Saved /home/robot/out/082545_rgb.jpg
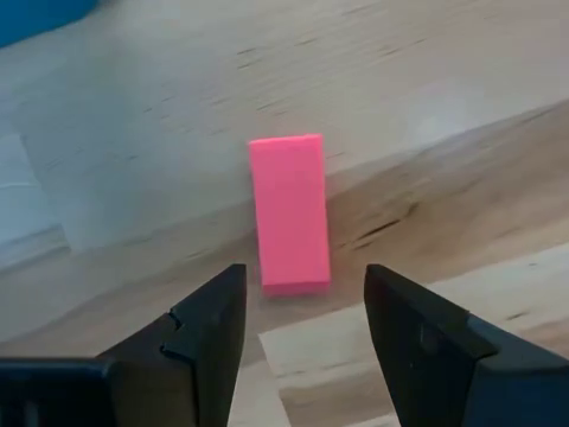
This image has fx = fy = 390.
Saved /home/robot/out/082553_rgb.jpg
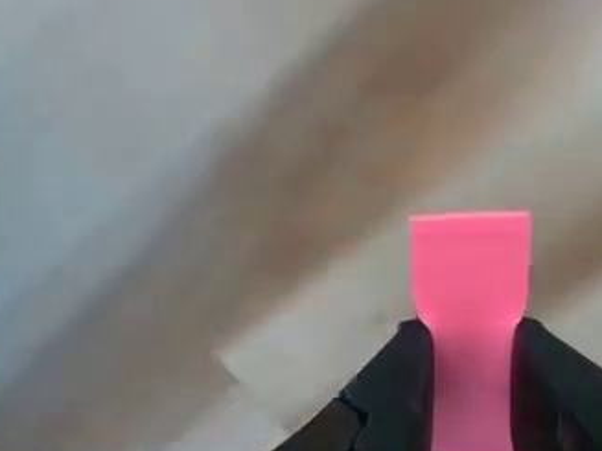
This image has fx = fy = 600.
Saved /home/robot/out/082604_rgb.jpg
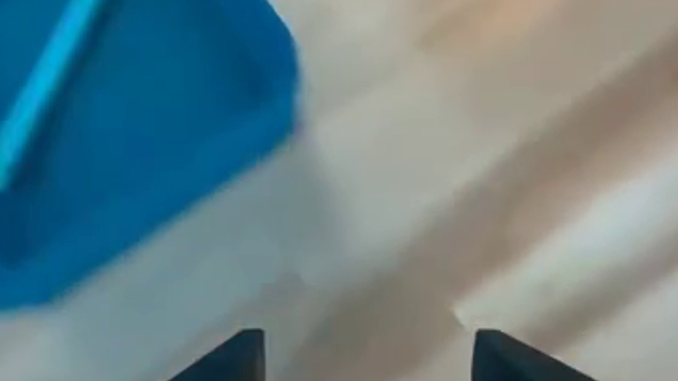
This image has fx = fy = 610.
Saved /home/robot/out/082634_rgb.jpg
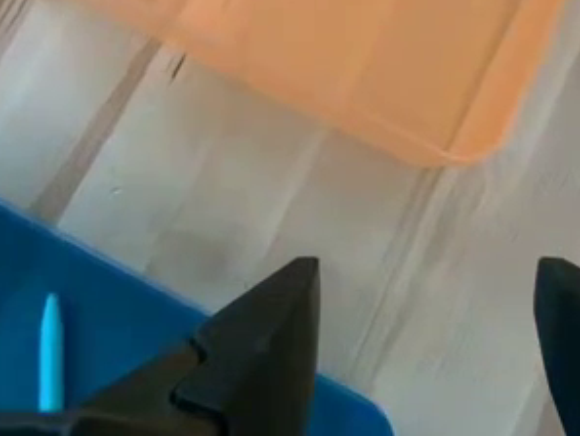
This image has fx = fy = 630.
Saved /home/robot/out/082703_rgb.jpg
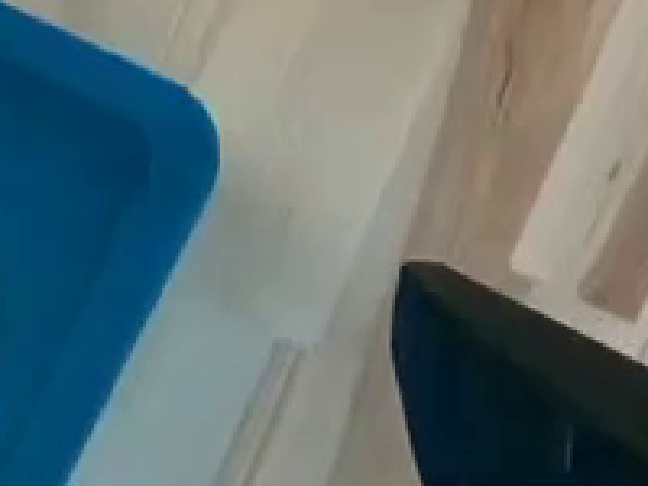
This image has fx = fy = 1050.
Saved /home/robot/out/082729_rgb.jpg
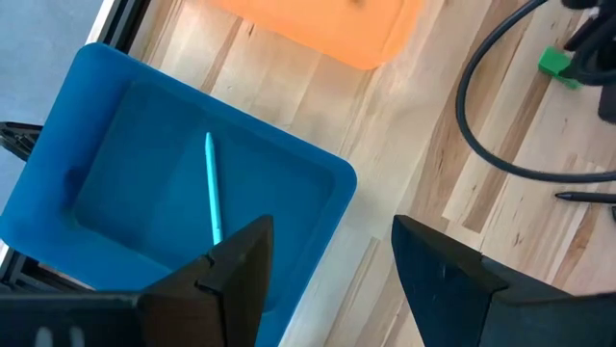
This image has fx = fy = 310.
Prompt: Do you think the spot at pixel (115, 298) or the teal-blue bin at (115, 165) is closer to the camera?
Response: the spot at pixel (115, 298)

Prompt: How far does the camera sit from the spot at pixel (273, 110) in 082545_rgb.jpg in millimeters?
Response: ~114 millimeters

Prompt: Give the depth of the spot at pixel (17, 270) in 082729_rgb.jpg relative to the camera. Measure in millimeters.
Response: ~318 millimeters

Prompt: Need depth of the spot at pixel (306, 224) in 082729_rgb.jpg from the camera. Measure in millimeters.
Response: ~319 millimeters

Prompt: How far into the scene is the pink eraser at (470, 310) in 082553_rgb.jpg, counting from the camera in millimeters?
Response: ~98 millimeters

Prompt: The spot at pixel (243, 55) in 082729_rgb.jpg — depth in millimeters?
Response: ~319 millimeters

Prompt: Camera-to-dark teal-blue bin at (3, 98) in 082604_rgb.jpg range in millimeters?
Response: ~319 millimeters

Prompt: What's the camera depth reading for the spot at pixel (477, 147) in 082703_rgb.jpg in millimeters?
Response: ~335 millimeters

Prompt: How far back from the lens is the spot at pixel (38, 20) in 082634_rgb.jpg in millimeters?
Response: ~308 millimeters

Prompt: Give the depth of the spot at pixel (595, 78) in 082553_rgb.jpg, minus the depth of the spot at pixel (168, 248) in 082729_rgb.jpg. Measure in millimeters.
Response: -190 millimeters

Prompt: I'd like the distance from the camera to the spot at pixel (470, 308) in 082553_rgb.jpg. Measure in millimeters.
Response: ~98 millimeters

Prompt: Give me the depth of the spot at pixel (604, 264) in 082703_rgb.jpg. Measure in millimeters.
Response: ~347 millimeters

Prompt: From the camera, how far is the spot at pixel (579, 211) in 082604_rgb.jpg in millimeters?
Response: ~280 millimeters

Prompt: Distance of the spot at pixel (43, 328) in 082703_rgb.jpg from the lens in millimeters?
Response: ~312 millimeters

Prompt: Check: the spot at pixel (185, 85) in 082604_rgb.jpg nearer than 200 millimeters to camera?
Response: no

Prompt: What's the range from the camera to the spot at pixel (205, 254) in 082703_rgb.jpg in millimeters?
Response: ~322 millimeters

